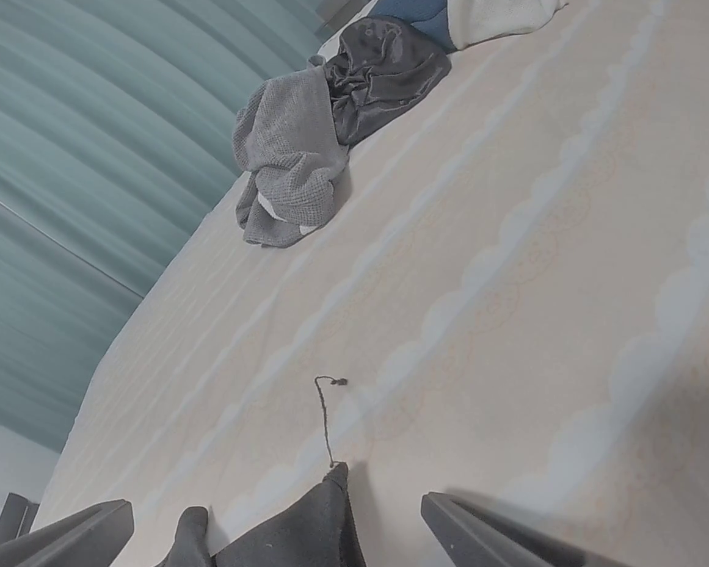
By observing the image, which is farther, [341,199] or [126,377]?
[126,377]

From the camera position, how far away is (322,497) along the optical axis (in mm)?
101

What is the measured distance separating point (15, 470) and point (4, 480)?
117mm

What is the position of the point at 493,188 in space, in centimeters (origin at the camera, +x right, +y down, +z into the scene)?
(7.6, -5.2, 17.3)

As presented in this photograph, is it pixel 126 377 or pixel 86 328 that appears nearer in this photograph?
pixel 126 377

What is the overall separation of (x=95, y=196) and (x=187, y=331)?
1.293 meters

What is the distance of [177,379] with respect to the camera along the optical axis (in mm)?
295

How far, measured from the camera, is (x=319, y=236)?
277 millimetres

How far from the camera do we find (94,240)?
1.191 m

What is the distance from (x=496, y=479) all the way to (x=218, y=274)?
42.5 cm

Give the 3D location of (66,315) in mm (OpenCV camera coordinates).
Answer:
(-1493, 108, 1226)

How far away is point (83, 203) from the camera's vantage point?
1116 mm

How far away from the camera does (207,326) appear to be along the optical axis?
1.080 ft

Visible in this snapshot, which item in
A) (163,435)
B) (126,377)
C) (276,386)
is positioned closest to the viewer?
(276,386)

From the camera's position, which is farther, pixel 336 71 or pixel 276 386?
pixel 336 71

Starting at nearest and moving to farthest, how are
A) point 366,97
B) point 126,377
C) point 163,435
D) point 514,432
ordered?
point 514,432 → point 163,435 → point 366,97 → point 126,377

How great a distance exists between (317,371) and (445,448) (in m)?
0.085

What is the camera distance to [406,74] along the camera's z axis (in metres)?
0.344

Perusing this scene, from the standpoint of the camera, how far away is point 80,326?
1.276m

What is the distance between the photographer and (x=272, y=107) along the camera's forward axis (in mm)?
321

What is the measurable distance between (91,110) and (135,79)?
23.5cm

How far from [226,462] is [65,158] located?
1608mm

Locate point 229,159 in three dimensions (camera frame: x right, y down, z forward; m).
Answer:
(-0.531, -0.576, 1.338)
